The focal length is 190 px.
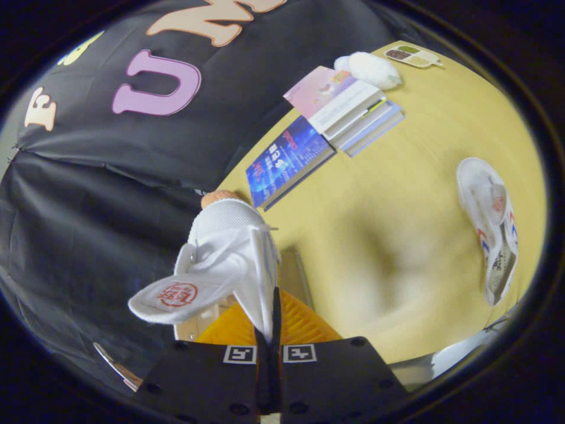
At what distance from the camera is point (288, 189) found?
48.8cm

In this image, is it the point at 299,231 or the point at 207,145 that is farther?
the point at 207,145

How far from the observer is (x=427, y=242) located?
0.238m

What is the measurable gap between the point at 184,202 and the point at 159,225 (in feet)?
0.652

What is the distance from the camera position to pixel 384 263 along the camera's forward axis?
282 millimetres

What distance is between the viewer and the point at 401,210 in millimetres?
285

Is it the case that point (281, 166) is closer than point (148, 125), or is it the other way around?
point (281, 166)

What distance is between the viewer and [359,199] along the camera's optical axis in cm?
34.7

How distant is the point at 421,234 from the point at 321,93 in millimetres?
382

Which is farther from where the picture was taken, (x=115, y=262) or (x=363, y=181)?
(x=115, y=262)

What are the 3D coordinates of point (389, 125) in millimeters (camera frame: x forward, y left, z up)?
(314, -220, 203)

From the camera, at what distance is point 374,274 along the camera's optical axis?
287 mm

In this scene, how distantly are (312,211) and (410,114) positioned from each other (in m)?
0.339

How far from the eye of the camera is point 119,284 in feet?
1.600

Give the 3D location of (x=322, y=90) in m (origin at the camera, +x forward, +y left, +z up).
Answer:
(0.354, -0.096, 0.321)

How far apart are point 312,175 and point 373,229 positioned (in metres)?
0.207

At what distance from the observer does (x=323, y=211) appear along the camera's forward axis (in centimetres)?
40.1
